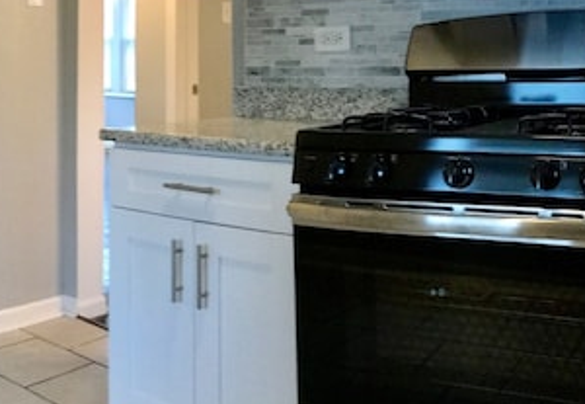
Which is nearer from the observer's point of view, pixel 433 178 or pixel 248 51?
pixel 433 178

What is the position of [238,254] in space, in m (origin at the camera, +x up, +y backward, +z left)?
(-0.12, -2.02, 0.13)

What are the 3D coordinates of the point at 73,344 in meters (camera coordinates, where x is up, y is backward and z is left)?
(-0.54, -3.16, 0.83)

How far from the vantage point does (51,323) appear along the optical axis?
3417 millimetres

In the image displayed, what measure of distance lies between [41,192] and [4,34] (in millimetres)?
660

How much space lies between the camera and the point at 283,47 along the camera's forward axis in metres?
2.66

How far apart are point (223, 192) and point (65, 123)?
1.65m

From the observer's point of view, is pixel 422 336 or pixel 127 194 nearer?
pixel 422 336

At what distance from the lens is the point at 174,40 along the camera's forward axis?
5.39 m

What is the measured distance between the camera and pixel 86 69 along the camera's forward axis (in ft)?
11.2

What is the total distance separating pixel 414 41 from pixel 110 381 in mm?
1255

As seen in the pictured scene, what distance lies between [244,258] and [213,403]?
1.24 feet

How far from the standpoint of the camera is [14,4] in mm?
3223

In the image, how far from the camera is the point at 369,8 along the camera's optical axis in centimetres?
249

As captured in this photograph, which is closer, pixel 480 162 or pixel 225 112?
pixel 480 162

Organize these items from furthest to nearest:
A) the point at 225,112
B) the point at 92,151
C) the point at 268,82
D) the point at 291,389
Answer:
the point at 225,112, the point at 92,151, the point at 268,82, the point at 291,389

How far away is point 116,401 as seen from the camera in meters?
2.32

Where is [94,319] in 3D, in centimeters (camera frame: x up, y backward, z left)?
(-49, -350, 82)

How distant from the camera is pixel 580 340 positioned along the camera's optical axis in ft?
5.39

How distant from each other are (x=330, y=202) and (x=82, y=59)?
6.42 ft

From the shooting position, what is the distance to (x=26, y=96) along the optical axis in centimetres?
331

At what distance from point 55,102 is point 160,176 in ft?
4.82

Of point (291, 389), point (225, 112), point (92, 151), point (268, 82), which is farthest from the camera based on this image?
point (225, 112)
